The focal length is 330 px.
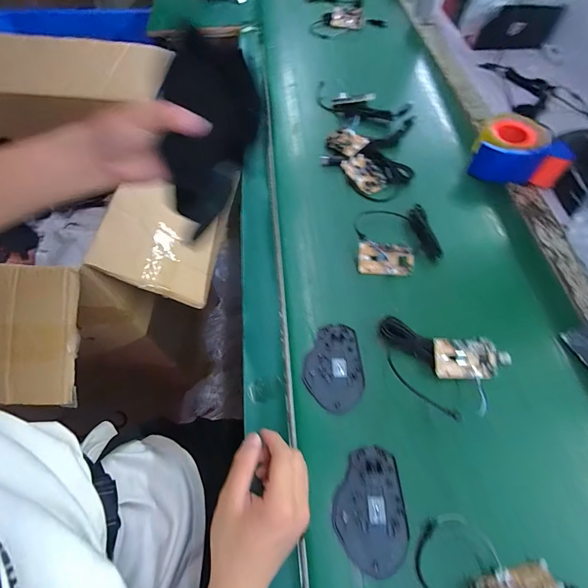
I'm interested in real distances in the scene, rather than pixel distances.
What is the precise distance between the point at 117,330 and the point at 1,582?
0.412 m

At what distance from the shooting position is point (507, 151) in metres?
0.566

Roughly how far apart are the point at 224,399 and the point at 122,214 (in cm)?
77.3

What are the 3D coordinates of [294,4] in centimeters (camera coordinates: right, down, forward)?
(0.2, -87.8, 101.5)

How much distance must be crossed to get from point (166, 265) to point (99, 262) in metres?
0.095

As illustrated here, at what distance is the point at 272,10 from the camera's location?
39.47 inches

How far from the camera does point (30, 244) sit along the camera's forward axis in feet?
2.315

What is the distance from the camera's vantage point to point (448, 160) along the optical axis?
680 millimetres

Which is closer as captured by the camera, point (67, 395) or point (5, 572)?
point (5, 572)

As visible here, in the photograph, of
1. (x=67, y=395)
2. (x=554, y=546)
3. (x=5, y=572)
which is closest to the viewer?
(x=5, y=572)

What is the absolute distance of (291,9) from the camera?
0.999 m

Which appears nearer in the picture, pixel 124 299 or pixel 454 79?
pixel 124 299

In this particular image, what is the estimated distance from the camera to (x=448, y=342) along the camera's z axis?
1.377 feet

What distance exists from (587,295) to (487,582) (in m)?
0.404

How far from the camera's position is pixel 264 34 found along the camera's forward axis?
890 mm

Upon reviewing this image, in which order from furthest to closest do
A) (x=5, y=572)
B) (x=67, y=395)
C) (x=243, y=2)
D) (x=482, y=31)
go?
(x=243, y=2)
(x=482, y=31)
(x=67, y=395)
(x=5, y=572)

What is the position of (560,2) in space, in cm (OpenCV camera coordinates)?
(63.7, -69.7, 80.0)

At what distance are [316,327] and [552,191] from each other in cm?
51.0

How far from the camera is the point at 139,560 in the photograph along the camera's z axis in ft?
1.280

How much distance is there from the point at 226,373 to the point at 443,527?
88.3cm

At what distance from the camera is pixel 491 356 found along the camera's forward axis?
0.422 m

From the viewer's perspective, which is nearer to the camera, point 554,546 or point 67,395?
point 554,546

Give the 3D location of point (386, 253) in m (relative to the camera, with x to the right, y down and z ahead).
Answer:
(0.138, -0.060, 0.501)
